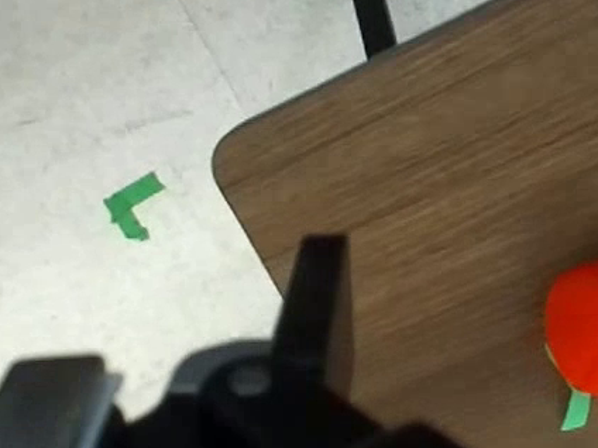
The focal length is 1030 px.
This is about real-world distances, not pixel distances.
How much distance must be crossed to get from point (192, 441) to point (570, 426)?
0.38 metres

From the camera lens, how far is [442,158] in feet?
1.43

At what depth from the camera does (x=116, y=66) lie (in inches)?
47.47

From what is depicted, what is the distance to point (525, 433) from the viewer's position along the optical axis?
469 mm

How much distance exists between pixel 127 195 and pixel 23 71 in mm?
180

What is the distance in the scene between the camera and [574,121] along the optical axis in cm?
41.9

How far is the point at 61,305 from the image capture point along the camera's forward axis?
4.334 ft

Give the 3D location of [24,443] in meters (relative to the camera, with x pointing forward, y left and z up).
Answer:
(0.107, 0.025, -0.021)

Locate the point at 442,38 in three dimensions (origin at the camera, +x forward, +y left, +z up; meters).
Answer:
(0.418, -0.058, 0.076)

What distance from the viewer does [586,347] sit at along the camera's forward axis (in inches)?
16.40

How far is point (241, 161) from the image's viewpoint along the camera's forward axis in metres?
0.45

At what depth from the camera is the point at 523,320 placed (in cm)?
45.4

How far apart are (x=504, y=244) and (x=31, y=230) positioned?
93.7 cm

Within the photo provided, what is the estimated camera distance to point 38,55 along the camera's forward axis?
121.7 centimetres

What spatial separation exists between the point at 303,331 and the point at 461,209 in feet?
1.05

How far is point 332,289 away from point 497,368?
339mm

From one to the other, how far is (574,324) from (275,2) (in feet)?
2.62

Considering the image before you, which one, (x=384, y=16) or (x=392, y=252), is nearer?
(x=392, y=252)

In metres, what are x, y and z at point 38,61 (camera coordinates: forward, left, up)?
(1.218, 0.285, 0.185)

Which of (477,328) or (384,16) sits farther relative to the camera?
(384,16)
